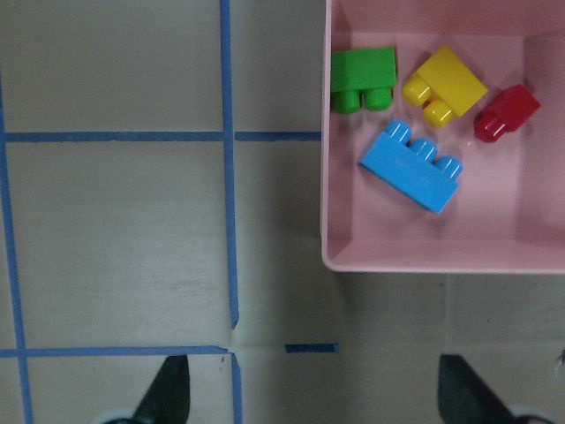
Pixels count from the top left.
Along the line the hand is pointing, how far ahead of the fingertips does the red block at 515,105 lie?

approx. 26.0 cm

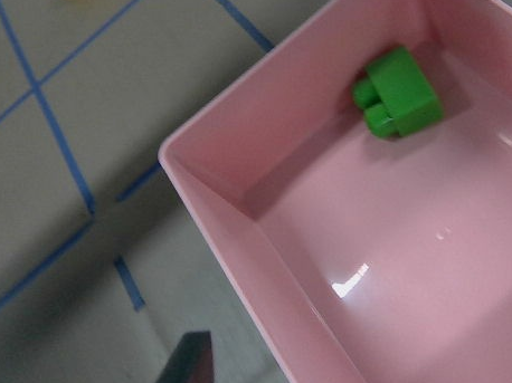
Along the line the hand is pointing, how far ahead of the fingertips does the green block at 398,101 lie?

approx. 25.8 cm

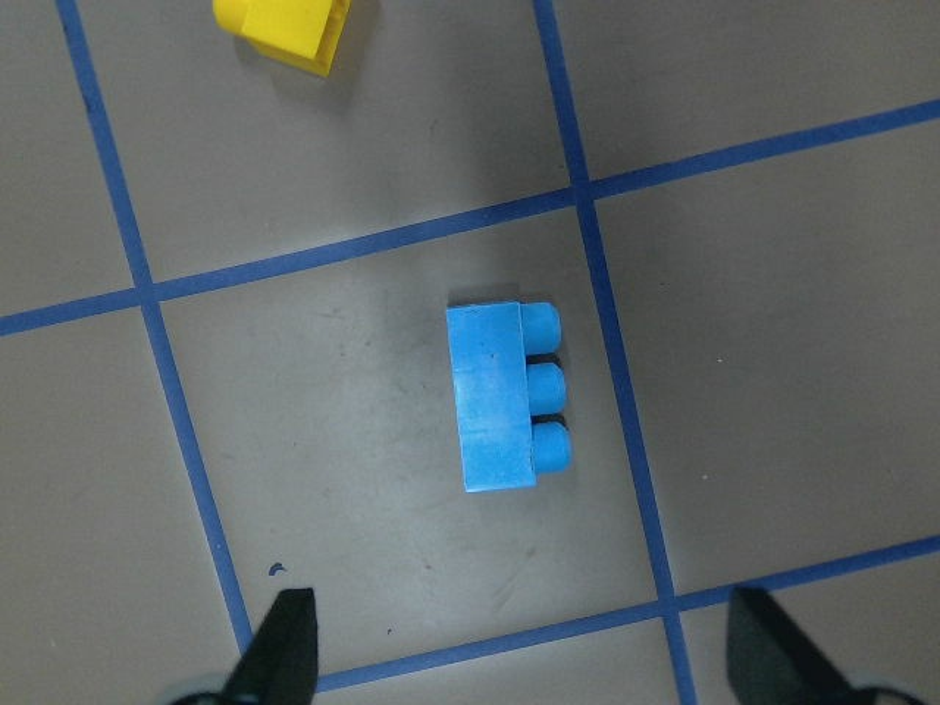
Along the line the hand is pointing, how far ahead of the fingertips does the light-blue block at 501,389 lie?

approx. 18.6 cm

